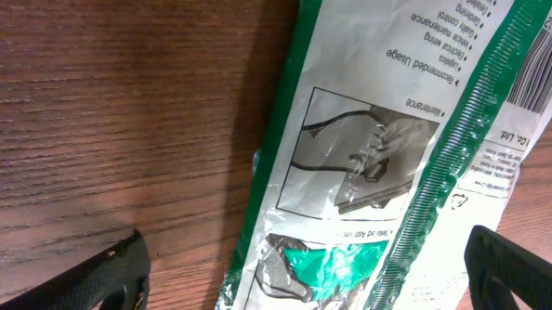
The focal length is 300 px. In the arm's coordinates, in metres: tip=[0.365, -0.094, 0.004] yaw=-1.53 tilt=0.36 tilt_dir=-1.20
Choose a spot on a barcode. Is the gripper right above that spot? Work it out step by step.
Barcode: pixel (542, 77)
Going straight down, the gripper lands at: (291, 242)
Error right in the image: about 0.100 m
Error up in the image: about 0.050 m
Image right, in the arm's axes = (cos(yaw), sin(yaw)) = (cos(-1.53), sin(-1.53)) = (0.041, -0.999)
Image up, in the arm's axes = (-sin(yaw), cos(yaw)) = (0.999, 0.041)
Move = error right * image right + error up * image up = 0.100 * (0.041, -0.999) + 0.050 * (0.999, 0.041) = (0.054, -0.098) m
Target = tip + move = (0.365, -0.094) + (0.054, -0.098) = (0.419, -0.192) m
Length of the move = sqrt(0.054^2 + (-0.098)^2) = 0.112 m
Lined up (within 0.02 m)? 0.112 >= 0.02, so no
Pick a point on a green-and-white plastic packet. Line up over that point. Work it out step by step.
Green-and-white plastic packet: pixel (439, 62)
Going straight down, the gripper lands at: (291, 242)
Error right in the image: about 0.046 m
Error up in the image: about 0.057 m
Image right, in the arm's axes = (cos(yaw), sin(yaw)) = (cos(-1.53), sin(-1.53)) = (0.041, -0.999)
Image up, in the arm's axes = (-sin(yaw), cos(yaw)) = (0.999, 0.041)
Move = error right * image right + error up * image up = 0.046 * (0.041, -0.999) + 0.057 * (0.999, 0.041) = (0.059, -0.044) m
Target = tip + move = (0.365, -0.094) + (0.059, -0.044) = (0.424, -0.138) m
Length of the move = sqrt(0.059^2 + (-0.044)^2) = 0.074 m
Lined up already (within 0.02 m)? 0.074 >= 0.02, so no
